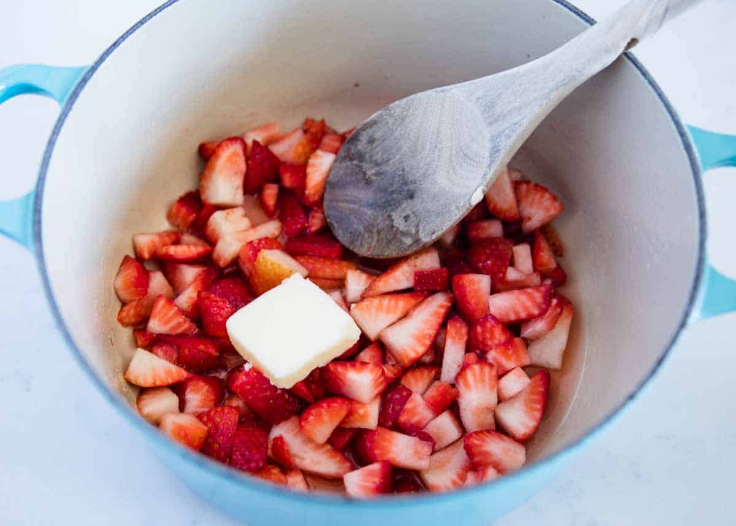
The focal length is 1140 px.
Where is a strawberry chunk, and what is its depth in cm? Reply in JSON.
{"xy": [525, 408], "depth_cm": 36.1}
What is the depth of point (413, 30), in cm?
39.8
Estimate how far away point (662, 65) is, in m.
0.443
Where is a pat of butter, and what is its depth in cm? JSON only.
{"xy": [292, 330], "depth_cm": 35.4}
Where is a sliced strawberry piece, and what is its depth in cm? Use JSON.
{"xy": [311, 452], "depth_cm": 35.3}
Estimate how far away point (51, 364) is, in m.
0.374
